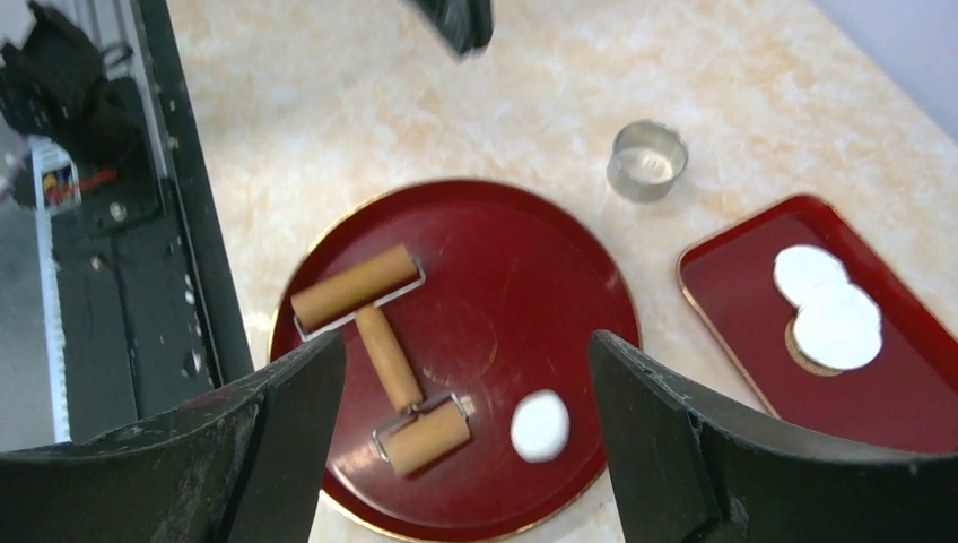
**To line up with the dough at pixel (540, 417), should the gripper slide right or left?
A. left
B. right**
B

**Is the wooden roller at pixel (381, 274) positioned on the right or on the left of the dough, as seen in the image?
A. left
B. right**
A

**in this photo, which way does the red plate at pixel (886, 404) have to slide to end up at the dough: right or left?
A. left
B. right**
A

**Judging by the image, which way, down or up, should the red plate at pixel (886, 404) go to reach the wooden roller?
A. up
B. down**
A

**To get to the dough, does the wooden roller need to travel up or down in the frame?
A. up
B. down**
B

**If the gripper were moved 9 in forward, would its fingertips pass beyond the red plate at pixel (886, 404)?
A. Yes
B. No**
A

